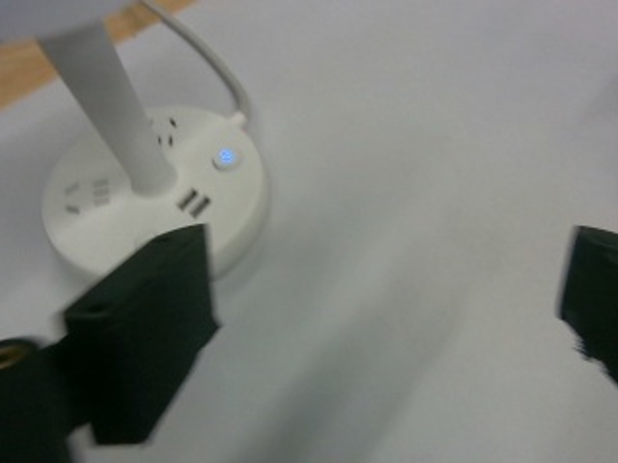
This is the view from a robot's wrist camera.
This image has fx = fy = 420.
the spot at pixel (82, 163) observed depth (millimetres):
241
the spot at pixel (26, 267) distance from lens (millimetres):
244
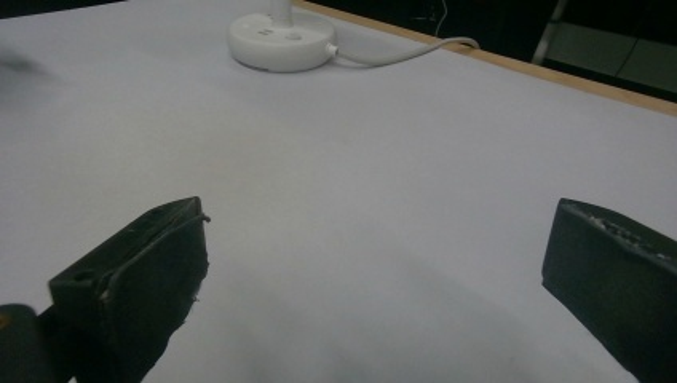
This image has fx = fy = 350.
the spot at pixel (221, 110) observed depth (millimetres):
290
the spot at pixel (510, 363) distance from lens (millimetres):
148
